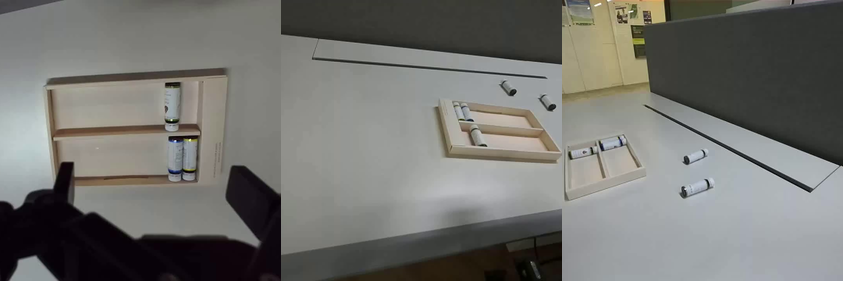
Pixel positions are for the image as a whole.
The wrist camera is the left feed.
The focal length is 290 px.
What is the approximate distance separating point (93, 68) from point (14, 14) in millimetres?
145

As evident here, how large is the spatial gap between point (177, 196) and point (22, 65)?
1.171ft

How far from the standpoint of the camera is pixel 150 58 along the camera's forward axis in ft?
1.520

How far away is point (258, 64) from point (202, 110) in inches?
4.46

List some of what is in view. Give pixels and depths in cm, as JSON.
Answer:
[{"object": "yellow-banded bottle", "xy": [190, 154], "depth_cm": 49.5}, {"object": "blue-banded bottle", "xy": [175, 156], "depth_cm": 49.5}]

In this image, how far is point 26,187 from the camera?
0.505 m

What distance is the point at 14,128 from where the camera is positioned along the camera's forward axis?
469mm

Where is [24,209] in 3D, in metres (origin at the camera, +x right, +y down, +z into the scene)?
(-0.047, 0.028, 0.111)

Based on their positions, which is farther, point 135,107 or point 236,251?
point 135,107

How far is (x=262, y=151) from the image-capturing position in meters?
0.538

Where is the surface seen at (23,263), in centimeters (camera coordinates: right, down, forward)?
(-23.8, 25.2, 55.4)

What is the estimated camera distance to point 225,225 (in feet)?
1.896

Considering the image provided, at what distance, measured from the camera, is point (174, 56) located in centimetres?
46.7

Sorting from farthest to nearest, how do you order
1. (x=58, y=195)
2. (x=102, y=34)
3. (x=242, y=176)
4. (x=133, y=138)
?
(x=133, y=138)
(x=102, y=34)
(x=242, y=176)
(x=58, y=195)

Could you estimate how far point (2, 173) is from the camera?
491mm

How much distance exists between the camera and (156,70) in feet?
1.541

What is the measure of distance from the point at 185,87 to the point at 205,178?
15.8 centimetres

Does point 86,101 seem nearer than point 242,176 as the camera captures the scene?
No
